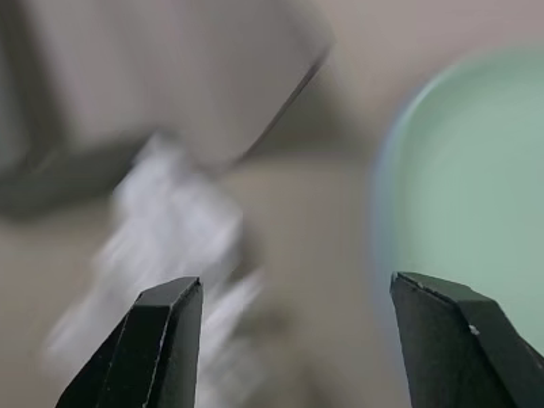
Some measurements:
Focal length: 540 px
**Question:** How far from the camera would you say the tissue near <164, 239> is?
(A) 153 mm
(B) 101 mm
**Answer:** (A)

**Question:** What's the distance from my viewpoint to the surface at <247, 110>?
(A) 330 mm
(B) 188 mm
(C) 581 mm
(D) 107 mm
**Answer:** (B)

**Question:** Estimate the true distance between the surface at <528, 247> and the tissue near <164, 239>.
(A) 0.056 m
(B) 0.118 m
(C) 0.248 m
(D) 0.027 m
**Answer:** (B)

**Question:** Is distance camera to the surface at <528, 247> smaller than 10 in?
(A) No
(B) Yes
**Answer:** (B)

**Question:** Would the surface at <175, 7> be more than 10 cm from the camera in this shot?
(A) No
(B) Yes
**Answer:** (B)

